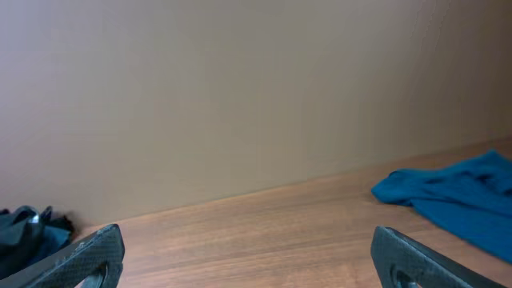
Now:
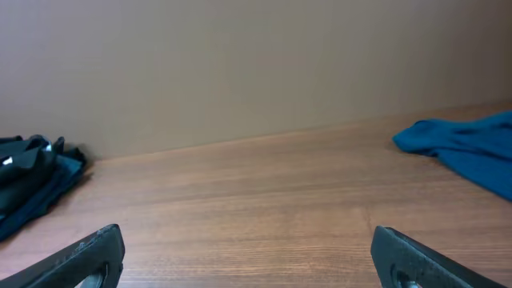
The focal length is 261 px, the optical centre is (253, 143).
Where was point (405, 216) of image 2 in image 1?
hidden
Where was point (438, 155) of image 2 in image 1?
[413, 205]
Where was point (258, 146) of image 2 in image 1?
[247, 204]
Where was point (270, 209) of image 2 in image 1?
[261, 271]
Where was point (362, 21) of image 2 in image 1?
[331, 86]
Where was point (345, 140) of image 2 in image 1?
[328, 193]
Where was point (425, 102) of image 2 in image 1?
[397, 151]
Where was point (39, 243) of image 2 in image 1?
out of view
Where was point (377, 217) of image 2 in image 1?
[363, 273]
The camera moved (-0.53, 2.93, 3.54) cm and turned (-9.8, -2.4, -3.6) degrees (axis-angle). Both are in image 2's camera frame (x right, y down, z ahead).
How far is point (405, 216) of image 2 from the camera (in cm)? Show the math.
In image 1: hidden, so can't triangulate
Depth by eye ~ 32.9 cm
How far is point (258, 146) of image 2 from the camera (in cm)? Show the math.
In image 1: (247, 204)
Lens distortion: small
With the camera's turn undone = (247, 204) rotated by (9.8, 2.4, 3.6) degrees = (256, 158)
Shift in y = 158 - 146 = 12 px
Pixels from centre = 158 - 143 = 15 px
Depth = (focal length * move down - pixels from centre * move ahead) / shift = (261 * 2.93 - 15 * 3.54) / 12 = (764.73 - 53.1) / 12 = 711.63 / 12 = 59.3 cm
